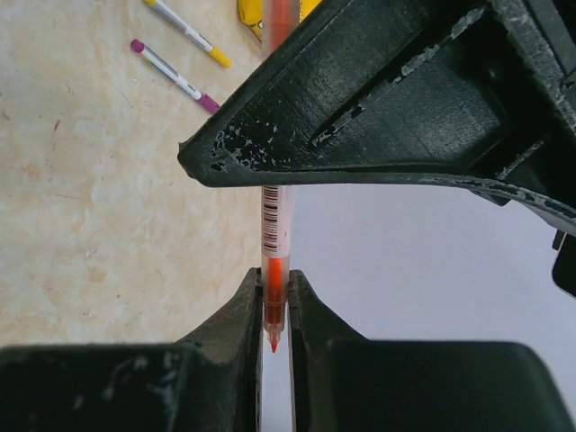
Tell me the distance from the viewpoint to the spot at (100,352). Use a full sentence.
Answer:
Seen from the camera, the spot at (100,352) lies at a depth of 0.033 m.
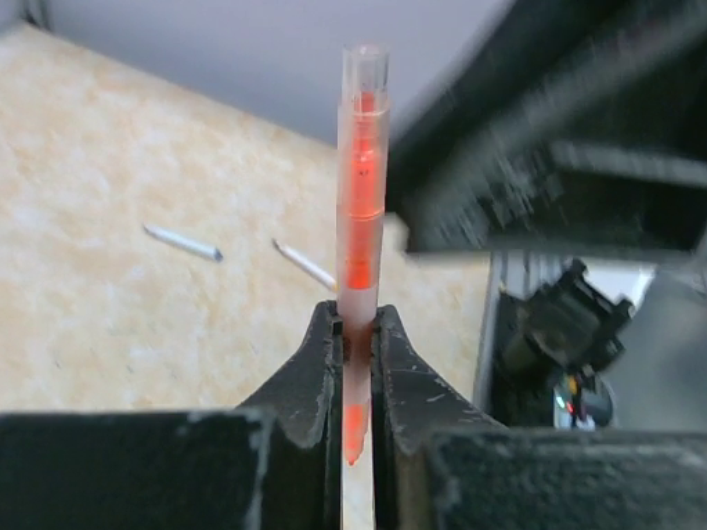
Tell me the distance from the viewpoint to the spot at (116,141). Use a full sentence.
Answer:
Seen from the camera, the spot at (116,141) lies at a depth of 0.634 m.
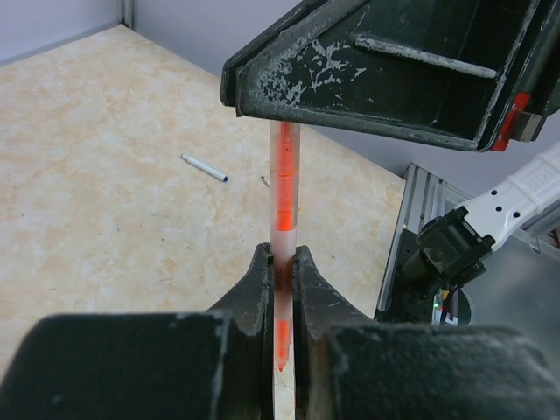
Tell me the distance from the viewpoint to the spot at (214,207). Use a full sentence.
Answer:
Seen from the camera, the spot at (214,207) lies at a depth of 0.512 m.
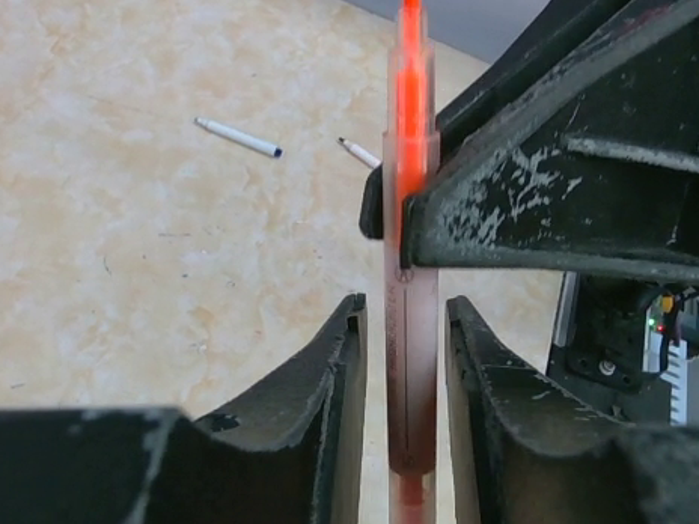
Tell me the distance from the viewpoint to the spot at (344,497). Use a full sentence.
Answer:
Seen from the camera, the spot at (344,497) lies at a depth of 0.086 m.
